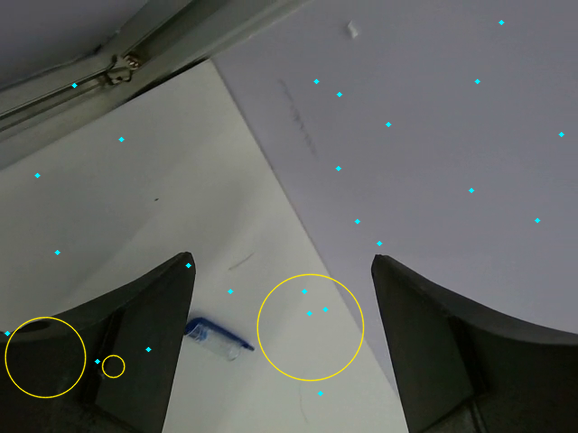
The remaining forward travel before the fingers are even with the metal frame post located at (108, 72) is 8.0 cm.
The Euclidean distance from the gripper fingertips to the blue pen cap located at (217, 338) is 7.6 cm.
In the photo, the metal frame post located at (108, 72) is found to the left of the gripper.
